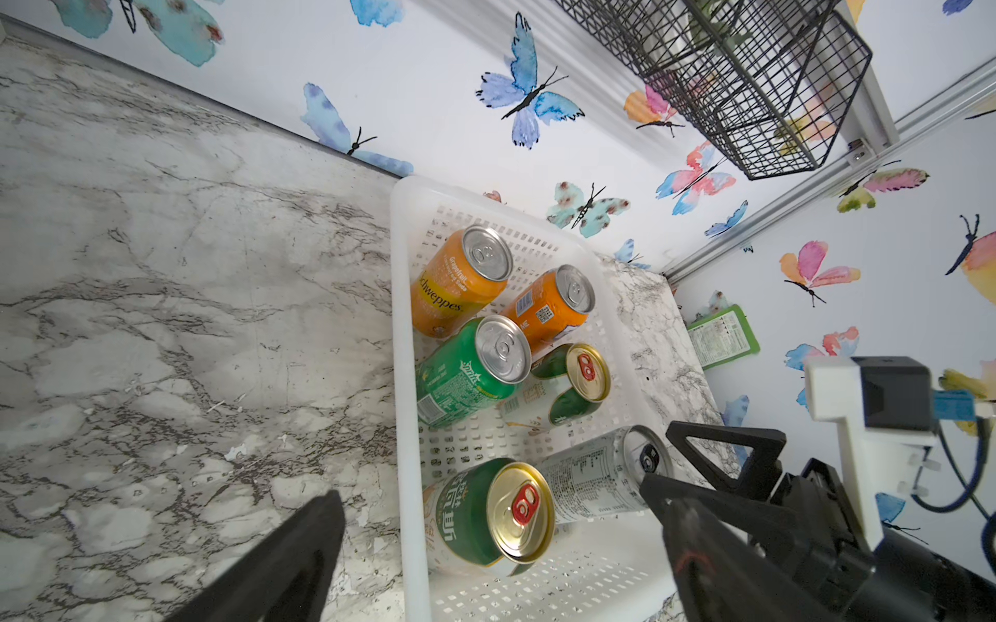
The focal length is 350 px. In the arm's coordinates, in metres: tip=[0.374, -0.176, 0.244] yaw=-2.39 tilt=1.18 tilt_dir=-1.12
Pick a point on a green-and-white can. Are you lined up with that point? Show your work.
Green-and-white can: at (489, 508)
Going straight down, the gripper lands at: (320, 556)
Error right in the image ≈ 0.062 m
Error up in the image ≈ 0.018 m
Image right, in the arm's axes = (cos(yaw), sin(yaw)) = (cos(-2.39), sin(-2.39)) = (-0.731, -0.683)
Image up, in the arm's axes = (-sin(yaw), cos(yaw)) = (0.683, -0.731)
Move = error right · image right + error up · image up = 0.062 · (-0.731, -0.683) + 0.018 · (0.683, -0.731) = (-0.033, -0.056) m
New position = tip + move = (0.374, -0.176) + (-0.033, -0.056) = (0.341, -0.232) m
Length of the move = √((-0.033)² + (-0.056)²) = 0.065 m
Lined up (within 0.02 m)? 0.065 ≥ 0.02, so no
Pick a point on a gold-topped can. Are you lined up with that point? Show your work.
Gold-topped can: at (565, 390)
Going straight down, the gripper lands at: (320, 556)
Error right in the image ≈ 0.143 m
Error up in the image ≈ 0.110 m
Image right, in the arm's axes = (cos(yaw), sin(yaw)) = (cos(-2.39), sin(-2.39)) = (-0.731, -0.683)
Image up, in the arm's axes = (-sin(yaw), cos(yaw)) = (0.683, -0.731)
Move = error right · image right + error up · image up = 0.143 · (-0.731, -0.683) + 0.110 · (0.683, -0.731) = (-0.029, -0.178) m
New position = tip + move = (0.374, -0.176) + (-0.029, -0.178) = (0.345, -0.354) m
Length of the move = √((-0.029)² + (-0.178)²) = 0.180 m
Lined up (within 0.02 m)? 0.180 ≥ 0.02, so no
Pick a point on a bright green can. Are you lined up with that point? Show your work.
Bright green can: at (472, 372)
Going straight down, the gripper lands at: (320, 556)
Error right in the image ≈ 0.052 m
Error up in the image ≈ 0.101 m
Image right, in the arm's axes = (cos(yaw), sin(yaw)) = (cos(-2.39), sin(-2.39)) = (-0.731, -0.683)
Image up, in the arm's axes = (-sin(yaw), cos(yaw)) = (0.683, -0.731)
Move = error right · image right + error up · image up = 0.052 · (-0.731, -0.683) + 0.101 · (0.683, -0.731) = (0.031, -0.109) m
New position = tip + move = (0.374, -0.176) + (0.031, -0.109) = (0.405, -0.285) m
Length of the move = √(0.031² + (-0.109)²) = 0.113 m
Lined up (within 0.02 m)? 0.113 ≥ 0.02, so no
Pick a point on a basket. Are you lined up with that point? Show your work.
Basket: at (603, 573)
Going straight down, the gripper lands at: (320, 556)
Error right in the image ≈ 0.217 m
Error up in the image ≈ -0.010 m
Image right, in the arm's axes = (cos(yaw), sin(yaw)) = (cos(-2.39), sin(-2.39)) = (-0.731, -0.683)
Image up, in the arm's axes = (-sin(yaw), cos(yaw)) = (0.683, -0.731)
Move = error right · image right + error up · image up = 0.217 · (-0.731, -0.683) + (-0.010) · (0.683, -0.731) = (-0.165, -0.141) m
New position = tip + move = (0.374, -0.176) + (-0.165, -0.141) = (0.209, -0.317) m
Length of the move = √((-0.165)² + (-0.141)²) = 0.217 m
Lined up (within 0.02 m)? 0.217 ≥ 0.02, so no
